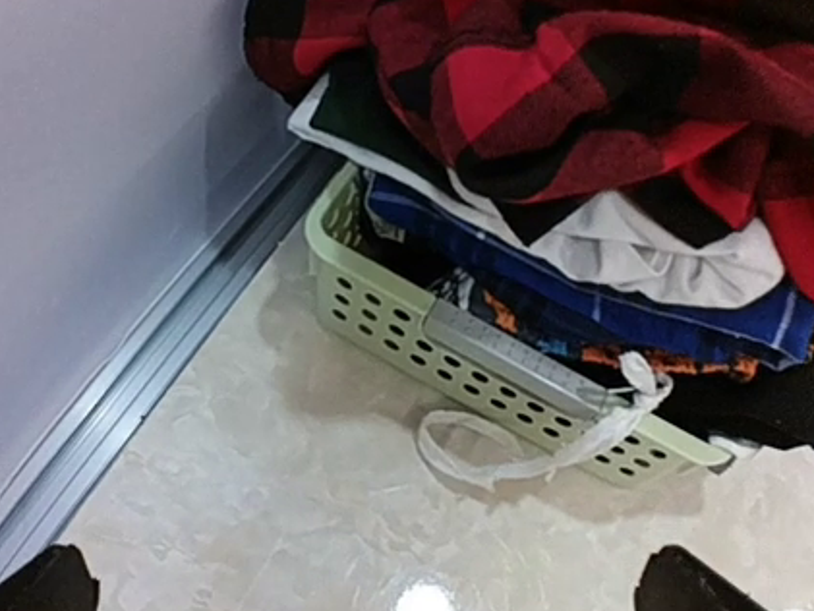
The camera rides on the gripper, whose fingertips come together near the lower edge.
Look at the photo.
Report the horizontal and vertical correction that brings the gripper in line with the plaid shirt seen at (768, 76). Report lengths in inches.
Translate 4.2 inches right and 2.7 inches up.
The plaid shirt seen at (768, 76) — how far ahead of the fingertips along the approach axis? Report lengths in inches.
Around 3.7 inches forward.
